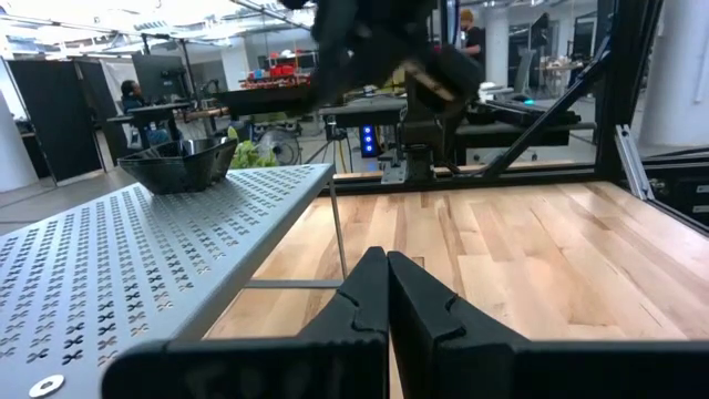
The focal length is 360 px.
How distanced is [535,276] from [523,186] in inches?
10.97

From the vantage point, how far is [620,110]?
1.948ft

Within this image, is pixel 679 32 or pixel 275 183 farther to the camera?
pixel 679 32

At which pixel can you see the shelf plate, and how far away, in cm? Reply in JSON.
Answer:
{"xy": [175, 238], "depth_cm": 22.8}

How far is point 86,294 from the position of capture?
0.576 feet

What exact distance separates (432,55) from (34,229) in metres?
0.33

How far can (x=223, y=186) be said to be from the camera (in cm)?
33.5

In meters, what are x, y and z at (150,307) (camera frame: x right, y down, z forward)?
(-0.092, 0.047, 0.159)

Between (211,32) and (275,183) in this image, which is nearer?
(275,183)

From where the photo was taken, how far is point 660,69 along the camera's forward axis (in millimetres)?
2667

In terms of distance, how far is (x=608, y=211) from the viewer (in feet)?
1.73

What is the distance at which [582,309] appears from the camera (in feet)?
1.16

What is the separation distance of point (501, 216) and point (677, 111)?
10.145ft

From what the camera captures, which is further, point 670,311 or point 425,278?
point 670,311

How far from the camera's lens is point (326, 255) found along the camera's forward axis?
504 millimetres

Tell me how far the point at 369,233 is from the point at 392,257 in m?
0.45

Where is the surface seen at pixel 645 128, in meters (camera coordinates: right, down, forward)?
(2.300, -0.598, 2.838)

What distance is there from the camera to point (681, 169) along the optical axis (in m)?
0.61
